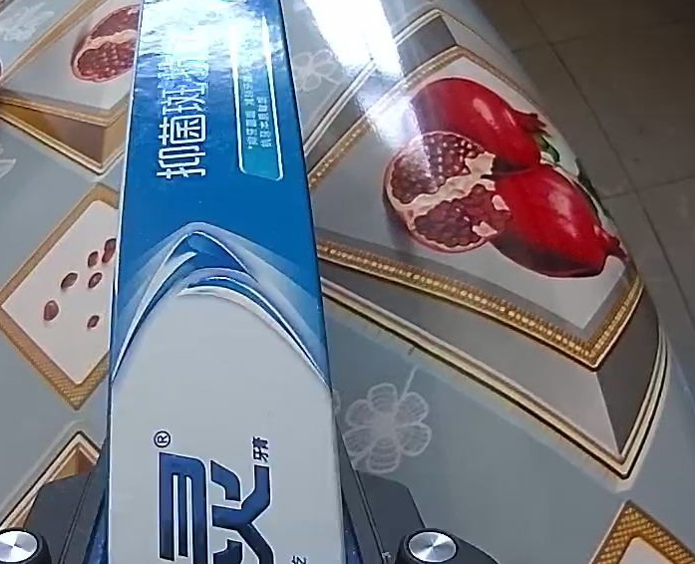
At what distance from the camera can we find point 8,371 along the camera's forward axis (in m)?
0.18

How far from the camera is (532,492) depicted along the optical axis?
0.13 m

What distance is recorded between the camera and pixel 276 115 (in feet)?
0.39

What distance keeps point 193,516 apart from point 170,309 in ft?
0.11

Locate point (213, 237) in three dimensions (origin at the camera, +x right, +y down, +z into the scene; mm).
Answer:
(-23, -8, 103)

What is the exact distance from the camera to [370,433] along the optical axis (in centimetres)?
14.6

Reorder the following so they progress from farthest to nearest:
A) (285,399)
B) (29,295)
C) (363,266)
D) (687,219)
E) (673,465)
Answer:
(687,219) > (29,295) > (363,266) > (673,465) > (285,399)

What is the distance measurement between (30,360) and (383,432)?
12.0 cm

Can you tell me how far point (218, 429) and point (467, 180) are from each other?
0.383ft

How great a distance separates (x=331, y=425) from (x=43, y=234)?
0.17 meters

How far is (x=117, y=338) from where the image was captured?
0.09 metres

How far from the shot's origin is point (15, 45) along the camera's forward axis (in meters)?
0.30

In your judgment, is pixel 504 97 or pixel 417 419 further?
pixel 504 97

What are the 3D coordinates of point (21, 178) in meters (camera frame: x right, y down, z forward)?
(-0.137, -0.045, 0.232)

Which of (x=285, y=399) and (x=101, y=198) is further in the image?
(x=101, y=198)

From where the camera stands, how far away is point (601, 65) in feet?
2.67

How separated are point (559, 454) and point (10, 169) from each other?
24.0 centimetres

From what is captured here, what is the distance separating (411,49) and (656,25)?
0.85m

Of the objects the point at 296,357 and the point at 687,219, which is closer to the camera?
the point at 296,357

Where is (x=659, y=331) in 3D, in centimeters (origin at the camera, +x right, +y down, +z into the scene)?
(9.1, 1.4, 16.1)

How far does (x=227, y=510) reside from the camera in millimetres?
81

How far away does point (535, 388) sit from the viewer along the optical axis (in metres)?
0.14

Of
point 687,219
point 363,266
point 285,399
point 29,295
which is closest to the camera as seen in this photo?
point 285,399
